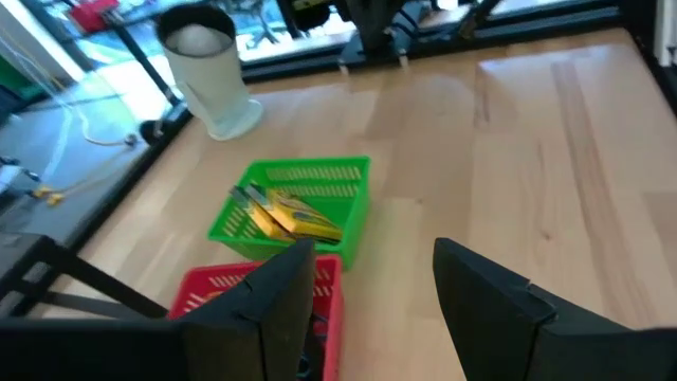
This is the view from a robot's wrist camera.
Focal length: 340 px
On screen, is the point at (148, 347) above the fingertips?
No
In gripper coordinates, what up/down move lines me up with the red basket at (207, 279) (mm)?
Down 127 mm
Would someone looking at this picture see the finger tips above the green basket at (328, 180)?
No
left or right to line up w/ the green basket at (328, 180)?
Left
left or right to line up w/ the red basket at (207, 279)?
Left
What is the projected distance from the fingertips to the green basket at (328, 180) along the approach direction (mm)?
279 mm
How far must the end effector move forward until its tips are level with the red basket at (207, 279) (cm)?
17.2 cm
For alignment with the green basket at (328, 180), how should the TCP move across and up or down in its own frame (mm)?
Left 26 mm; down 64 mm
